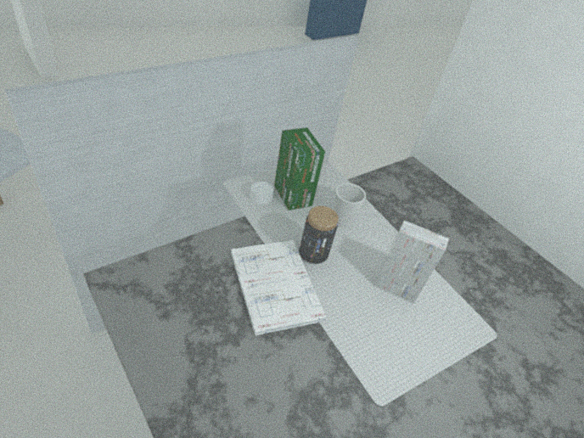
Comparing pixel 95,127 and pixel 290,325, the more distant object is pixel 95,127.
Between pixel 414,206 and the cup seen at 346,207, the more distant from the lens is pixel 414,206.
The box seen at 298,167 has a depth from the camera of 978 millimetres.
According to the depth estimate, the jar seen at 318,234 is 886 millimetres from the camera.
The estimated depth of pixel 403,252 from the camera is 844 millimetres.
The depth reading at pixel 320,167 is 1006 millimetres.
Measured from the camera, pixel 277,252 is 951 millimetres away.
